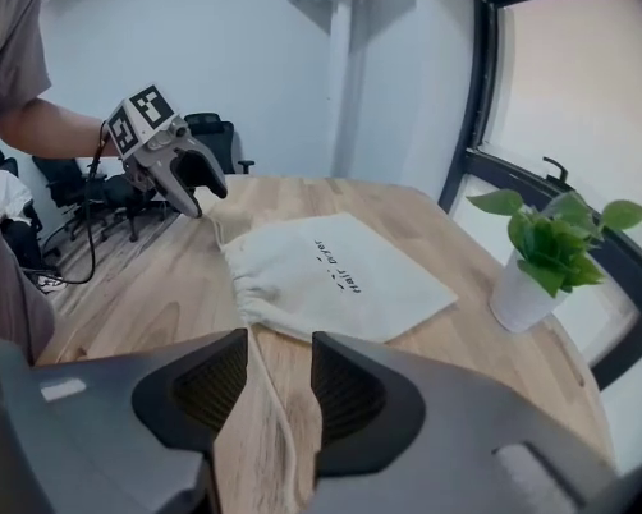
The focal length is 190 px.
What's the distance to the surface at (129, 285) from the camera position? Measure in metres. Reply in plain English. The distance from the camera to the surface at (129, 285) comes out to 0.186 m.
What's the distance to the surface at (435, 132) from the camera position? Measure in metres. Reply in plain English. The distance from the camera to the surface at (435, 132) comes out to 0.686 m.
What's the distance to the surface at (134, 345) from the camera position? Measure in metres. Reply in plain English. The distance from the camera to the surface at (134, 345) comes out to 0.138 m.
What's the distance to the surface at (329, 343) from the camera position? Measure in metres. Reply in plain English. The distance from the camera to the surface at (329, 343) comes out to 0.099 m.
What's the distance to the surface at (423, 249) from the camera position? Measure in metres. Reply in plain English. The distance from the camera to the surface at (423, 249) comes out to 0.363 m.
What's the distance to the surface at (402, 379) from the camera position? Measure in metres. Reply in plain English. The distance from the camera to the surface at (402, 379) comes out to 0.066 m.
